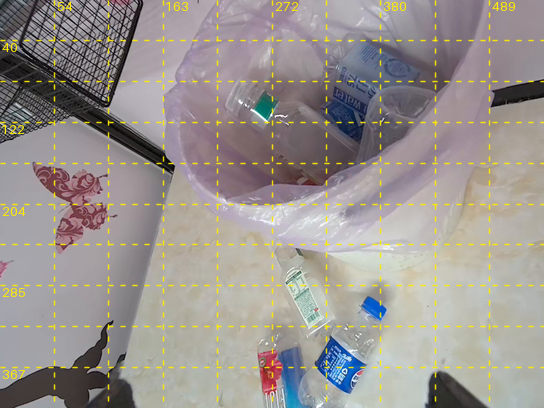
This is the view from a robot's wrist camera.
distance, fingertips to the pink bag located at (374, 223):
14.0 centimeters
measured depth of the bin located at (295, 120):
32.8 centimeters
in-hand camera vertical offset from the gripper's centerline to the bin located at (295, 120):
2.8 centimeters up
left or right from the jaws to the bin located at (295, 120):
right
